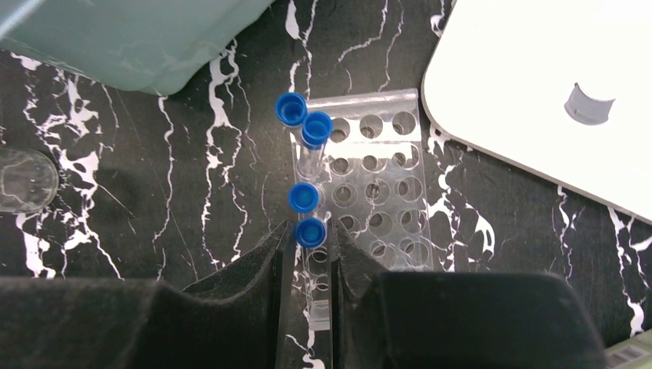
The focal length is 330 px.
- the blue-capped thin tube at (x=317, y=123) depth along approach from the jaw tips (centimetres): 3
